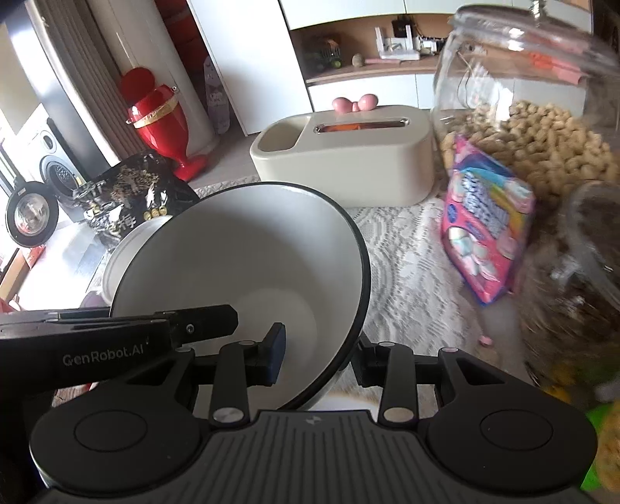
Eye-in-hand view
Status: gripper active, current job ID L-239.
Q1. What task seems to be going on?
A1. Moving a bowl

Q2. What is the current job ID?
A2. The current job ID is L-239.

Q3. In the actual world, the red vase seen at 154,120 is how far from the bowl seen at 232,271, in inches?
A3. 54.1

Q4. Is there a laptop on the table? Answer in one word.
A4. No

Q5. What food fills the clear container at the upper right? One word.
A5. Peanuts

Q6. which is nearer, the red vase seen at 154,120 or the bowl seen at 232,271
A6. bowl

Q7. How far does the surface at 186,147 lie from the point of view of this shot, in inches?
A7. 54.5

